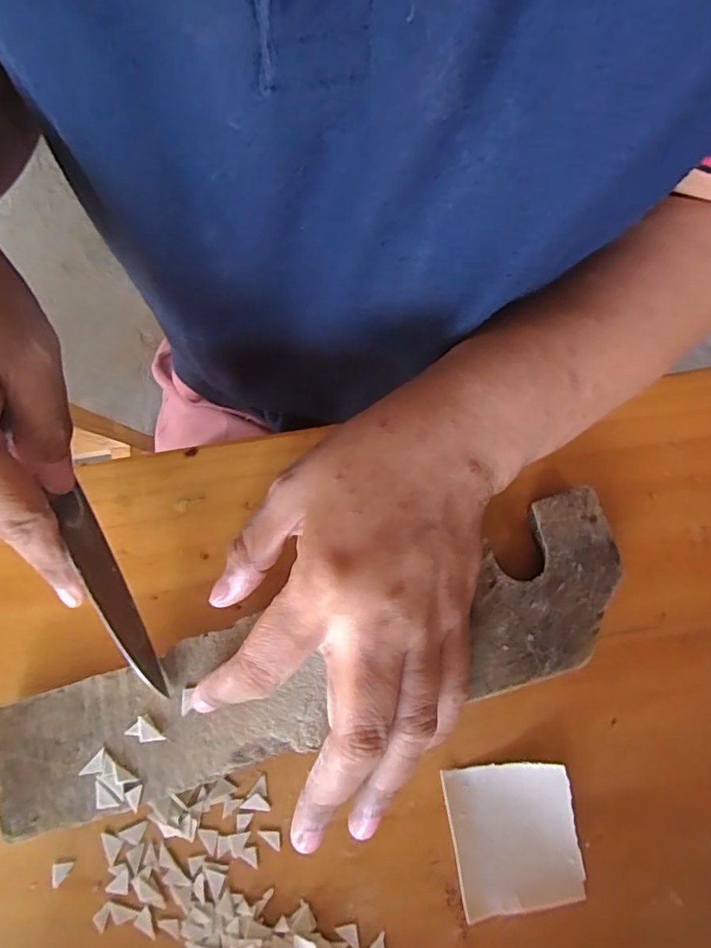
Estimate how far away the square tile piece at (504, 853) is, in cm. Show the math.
Opposite edges: (502, 763), (528, 914)
Physical size ≈ 6.0 cm
Size in pixels = sqrt((528 - 502)^2 + (914 - 763)^2) = 153 px
Focal length ≈ 520 px
Distance from the camera = focal length * physical size / size in pixels = 520 * 6.0 / 153 = 20.4 cm
